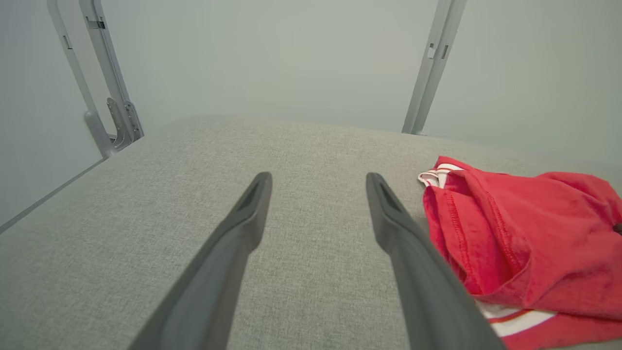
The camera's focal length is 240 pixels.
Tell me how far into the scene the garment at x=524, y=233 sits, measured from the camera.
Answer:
~18.8 cm
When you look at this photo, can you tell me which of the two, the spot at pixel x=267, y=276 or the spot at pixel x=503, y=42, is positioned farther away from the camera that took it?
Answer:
The spot at pixel x=503, y=42
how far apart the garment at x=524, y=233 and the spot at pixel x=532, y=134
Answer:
~76.3 cm
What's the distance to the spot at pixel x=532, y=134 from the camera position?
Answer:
~71.8 cm
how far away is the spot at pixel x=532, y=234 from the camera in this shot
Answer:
~18.8 cm
